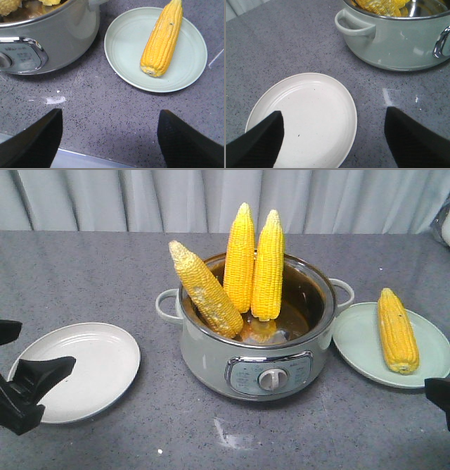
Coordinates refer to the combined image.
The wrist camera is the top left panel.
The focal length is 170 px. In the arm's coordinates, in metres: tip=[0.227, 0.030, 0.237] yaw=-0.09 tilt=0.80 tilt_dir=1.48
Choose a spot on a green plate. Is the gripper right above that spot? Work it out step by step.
Green plate: at (122, 39)
Going straight down, the gripper lands at: (109, 143)
Error right in the image ~ 0.024 m
Error up in the image ~ 0.203 m
Image right, in the arm's axes = (cos(yaw), sin(yaw)) = (cos(-0.09), sin(-0.09)) = (0.996, -0.090)
Image up, in the arm's axes = (-sin(yaw), cos(yaw)) = (0.090, 0.996)
Move = error right * image right + error up * image up = 0.024 * (0.996, -0.090) + 0.203 * (0.090, 0.996) = (0.042, 0.200) m
Goal = tip + move = (0.227, 0.030) + (0.042, 0.200) = (0.269, 0.230) m
Distance to move = sqrt(0.042**2 + 0.200**2) = 0.204 m
Lined up (within 0.02 m)? 0.204 >= 0.02, so no
